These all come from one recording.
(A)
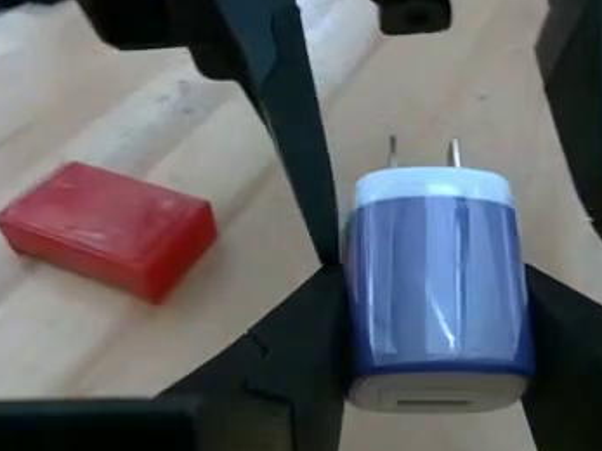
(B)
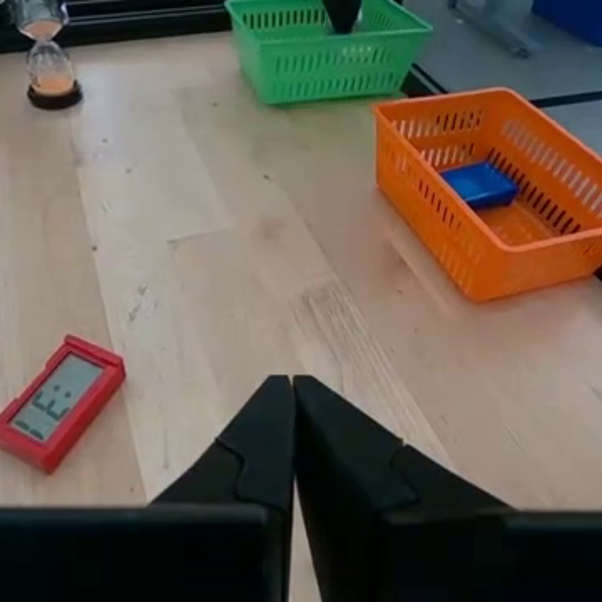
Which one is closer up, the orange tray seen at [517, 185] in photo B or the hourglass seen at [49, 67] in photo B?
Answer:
The orange tray sits closer.
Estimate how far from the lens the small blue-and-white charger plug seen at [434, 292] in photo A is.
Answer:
Its depth is about 8.4 cm.
